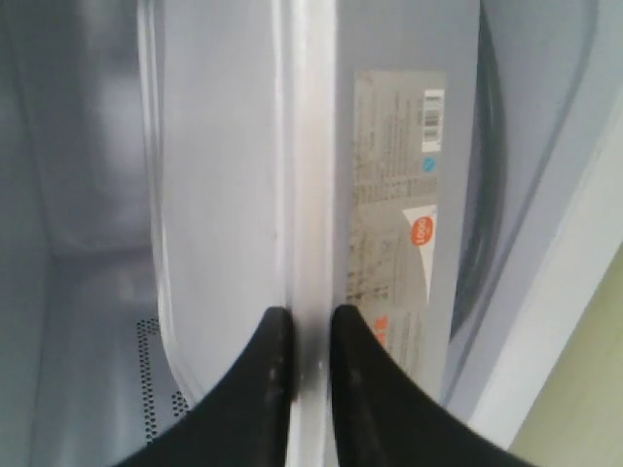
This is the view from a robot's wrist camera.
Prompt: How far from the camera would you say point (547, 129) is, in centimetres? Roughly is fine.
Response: 15

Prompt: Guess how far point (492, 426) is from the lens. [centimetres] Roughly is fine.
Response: 20

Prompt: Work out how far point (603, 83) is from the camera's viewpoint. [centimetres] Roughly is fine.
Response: 13

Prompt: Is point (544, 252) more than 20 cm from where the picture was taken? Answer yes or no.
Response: No

